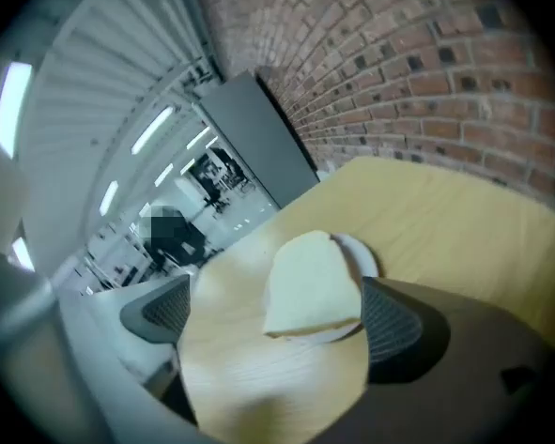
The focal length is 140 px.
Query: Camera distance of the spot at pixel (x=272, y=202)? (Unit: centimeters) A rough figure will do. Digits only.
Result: 149
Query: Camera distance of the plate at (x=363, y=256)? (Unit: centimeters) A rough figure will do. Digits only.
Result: 15
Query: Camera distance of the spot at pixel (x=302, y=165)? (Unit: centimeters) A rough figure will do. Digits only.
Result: 135
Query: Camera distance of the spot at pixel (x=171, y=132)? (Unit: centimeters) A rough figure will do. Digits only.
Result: 326
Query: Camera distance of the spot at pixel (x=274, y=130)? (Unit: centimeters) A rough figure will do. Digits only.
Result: 113
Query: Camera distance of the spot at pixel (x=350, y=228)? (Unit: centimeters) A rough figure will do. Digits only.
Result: 21
